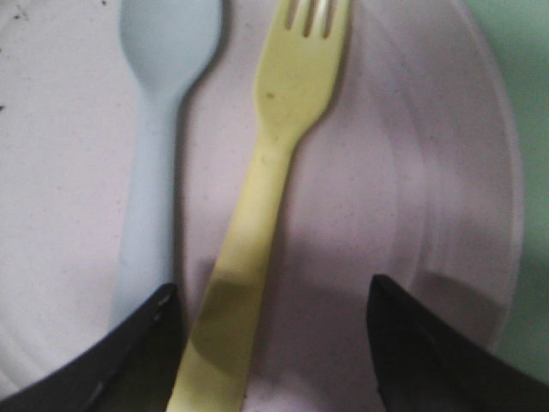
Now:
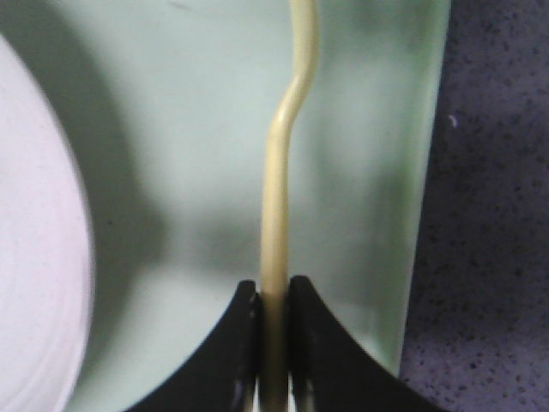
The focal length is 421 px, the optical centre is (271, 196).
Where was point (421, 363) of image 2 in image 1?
out of view
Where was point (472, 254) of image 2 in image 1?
out of view
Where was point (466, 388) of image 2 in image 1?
out of view
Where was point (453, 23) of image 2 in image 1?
out of view
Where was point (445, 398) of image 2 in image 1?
out of view
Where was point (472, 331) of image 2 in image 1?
out of view
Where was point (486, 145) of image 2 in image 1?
out of view
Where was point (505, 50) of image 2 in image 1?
out of view
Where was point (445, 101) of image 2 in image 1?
out of view
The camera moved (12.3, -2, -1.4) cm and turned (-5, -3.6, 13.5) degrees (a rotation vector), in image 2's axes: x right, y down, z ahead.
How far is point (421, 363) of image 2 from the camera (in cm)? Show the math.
In image 1: out of view, so can't triangulate
Estimated depth ≈ 14.9 cm
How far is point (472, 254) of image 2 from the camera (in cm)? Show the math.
In image 1: out of view, so can't triangulate
Estimated depth ≈ 14.3 cm
